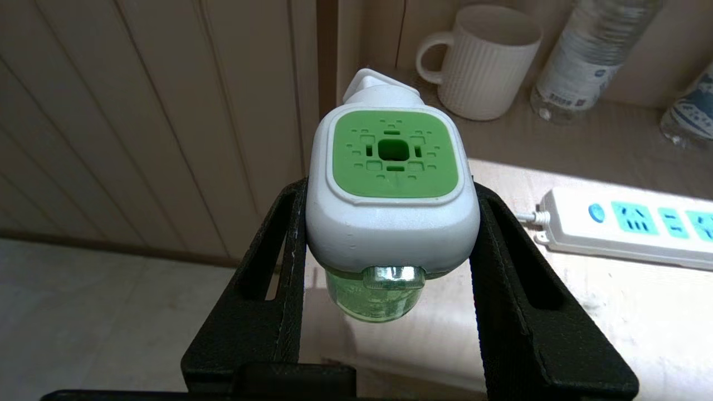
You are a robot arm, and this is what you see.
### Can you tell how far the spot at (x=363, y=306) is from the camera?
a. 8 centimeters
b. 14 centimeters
b

